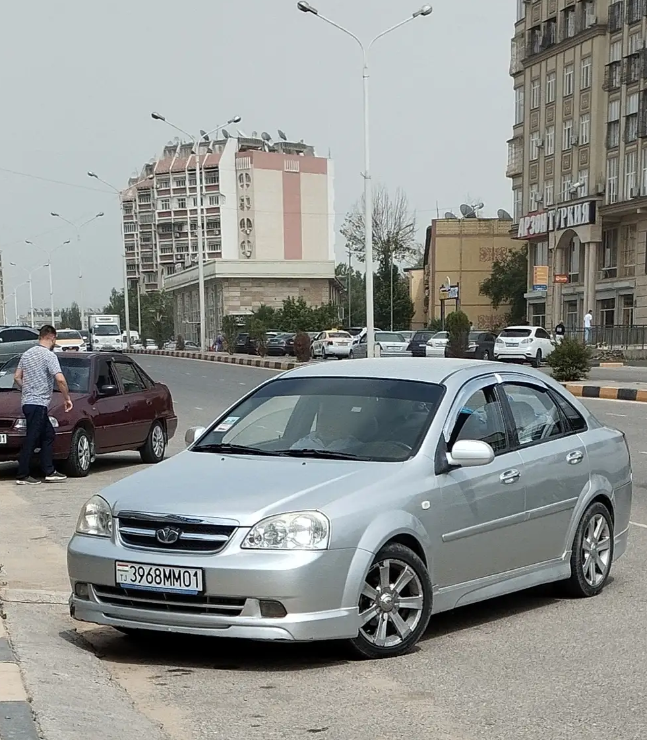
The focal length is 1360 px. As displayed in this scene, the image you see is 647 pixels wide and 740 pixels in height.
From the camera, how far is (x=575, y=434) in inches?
355

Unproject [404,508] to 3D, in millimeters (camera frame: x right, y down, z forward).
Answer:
(433, 740, 7211)

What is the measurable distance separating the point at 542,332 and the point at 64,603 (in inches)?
1924

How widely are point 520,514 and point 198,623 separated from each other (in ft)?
7.50

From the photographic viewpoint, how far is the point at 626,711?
19.9 ft

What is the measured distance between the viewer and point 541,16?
248 ft

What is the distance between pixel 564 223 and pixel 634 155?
23.4ft

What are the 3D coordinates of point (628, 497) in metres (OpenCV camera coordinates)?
(2.14, 0.90, 9.48)

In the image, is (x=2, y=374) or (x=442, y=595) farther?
(x=2, y=374)

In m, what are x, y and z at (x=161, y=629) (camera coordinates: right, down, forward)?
(-0.83, 1.33, 6.94)

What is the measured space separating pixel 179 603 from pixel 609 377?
36061mm

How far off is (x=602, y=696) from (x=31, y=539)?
634cm

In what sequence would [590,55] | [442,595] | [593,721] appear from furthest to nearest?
1. [590,55]
2. [442,595]
3. [593,721]

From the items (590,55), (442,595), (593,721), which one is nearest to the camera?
(593,721)

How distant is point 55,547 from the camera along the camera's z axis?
1103 centimetres

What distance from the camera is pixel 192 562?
6786mm

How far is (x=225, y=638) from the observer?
273 inches

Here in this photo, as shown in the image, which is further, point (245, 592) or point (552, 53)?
point (552, 53)

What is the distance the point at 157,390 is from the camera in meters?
18.3

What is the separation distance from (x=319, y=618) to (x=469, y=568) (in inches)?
51.0

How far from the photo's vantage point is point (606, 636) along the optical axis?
301 inches

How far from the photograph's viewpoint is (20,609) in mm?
8206

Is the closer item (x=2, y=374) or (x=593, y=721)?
(x=593, y=721)
